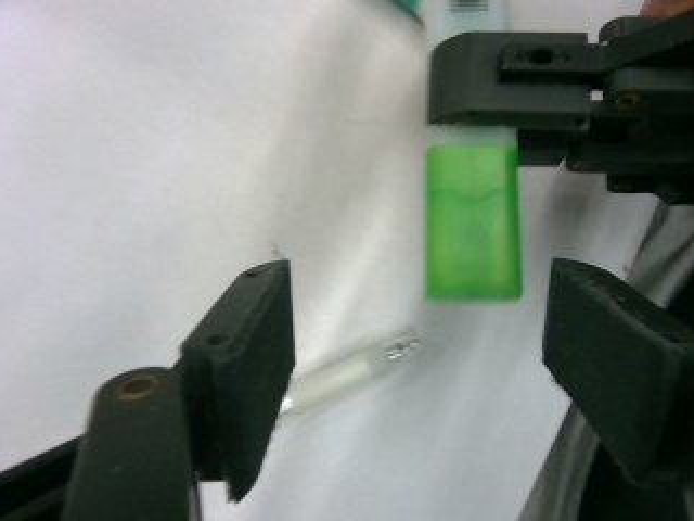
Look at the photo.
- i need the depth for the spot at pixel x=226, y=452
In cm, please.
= 7.2
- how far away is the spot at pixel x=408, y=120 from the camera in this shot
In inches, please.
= 7.7
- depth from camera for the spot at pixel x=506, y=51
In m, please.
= 0.117
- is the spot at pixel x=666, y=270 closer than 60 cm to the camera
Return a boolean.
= true
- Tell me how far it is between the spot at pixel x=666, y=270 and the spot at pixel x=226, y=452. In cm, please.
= 36.8
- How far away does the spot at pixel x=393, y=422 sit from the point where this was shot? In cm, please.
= 17.9
